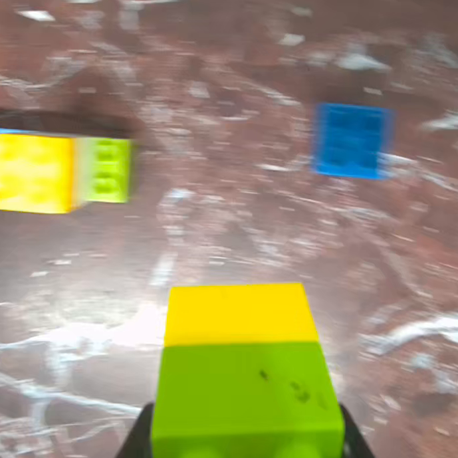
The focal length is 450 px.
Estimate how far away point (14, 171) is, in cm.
19.6
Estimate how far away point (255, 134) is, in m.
0.252
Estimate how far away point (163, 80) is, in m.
0.251
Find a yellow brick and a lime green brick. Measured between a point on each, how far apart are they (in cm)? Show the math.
Yellow brick: pixel (240, 314), depth: about 9.8 cm
Lime green brick: pixel (249, 427), depth: about 7.3 cm
Offset in the image plane: about 1.0 cm
Depth offset = 9.8 - 7.3 = 2.5 cm
Distance = sqrt(offset in the image plane^2 + depth offset^2) = sqrt(1.0^2 + 2.5^2) = 2.7 cm
